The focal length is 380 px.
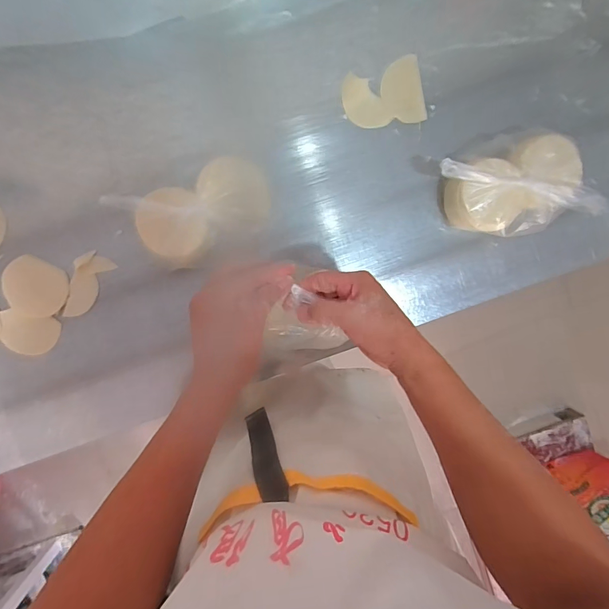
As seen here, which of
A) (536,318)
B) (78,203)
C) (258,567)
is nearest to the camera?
(258,567)

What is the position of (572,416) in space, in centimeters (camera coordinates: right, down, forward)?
(108.4, 45.5, 154.6)

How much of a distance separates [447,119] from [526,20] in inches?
6.59

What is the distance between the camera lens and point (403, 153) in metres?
0.54

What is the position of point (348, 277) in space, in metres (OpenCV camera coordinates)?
(0.047, -0.029, 0.414)

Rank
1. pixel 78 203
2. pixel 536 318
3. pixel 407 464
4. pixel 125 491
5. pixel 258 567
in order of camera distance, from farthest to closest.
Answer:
pixel 536 318 > pixel 78 203 > pixel 407 464 > pixel 125 491 > pixel 258 567

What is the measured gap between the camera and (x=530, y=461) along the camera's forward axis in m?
0.33

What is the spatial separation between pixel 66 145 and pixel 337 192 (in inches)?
14.24

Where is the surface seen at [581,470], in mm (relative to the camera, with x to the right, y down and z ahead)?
(1048, 629, 1447)

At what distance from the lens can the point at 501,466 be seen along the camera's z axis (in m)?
0.33

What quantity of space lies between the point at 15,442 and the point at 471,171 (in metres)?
0.73

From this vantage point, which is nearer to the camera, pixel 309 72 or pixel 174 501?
pixel 174 501

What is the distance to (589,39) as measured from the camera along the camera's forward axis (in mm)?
535

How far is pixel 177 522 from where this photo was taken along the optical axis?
0.34 meters

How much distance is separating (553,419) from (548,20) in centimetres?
152.6

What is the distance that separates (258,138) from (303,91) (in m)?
0.09

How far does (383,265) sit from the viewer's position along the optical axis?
557 millimetres

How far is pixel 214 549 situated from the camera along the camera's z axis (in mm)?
265

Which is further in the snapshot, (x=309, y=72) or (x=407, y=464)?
(x=309, y=72)

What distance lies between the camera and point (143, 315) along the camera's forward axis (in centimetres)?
54.0

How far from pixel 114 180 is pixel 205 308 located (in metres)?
0.27

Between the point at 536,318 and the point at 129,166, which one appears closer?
the point at 129,166

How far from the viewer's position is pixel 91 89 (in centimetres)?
49.2
